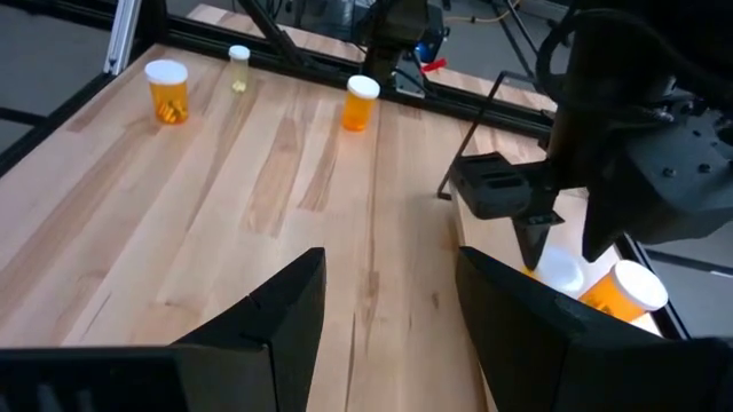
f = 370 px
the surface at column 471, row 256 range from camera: 3.8in
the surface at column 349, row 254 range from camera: 15.7in
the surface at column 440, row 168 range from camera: 21.2in
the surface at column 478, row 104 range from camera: 26.3in
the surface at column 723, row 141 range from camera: 7.6in
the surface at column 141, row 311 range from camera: 12.1in
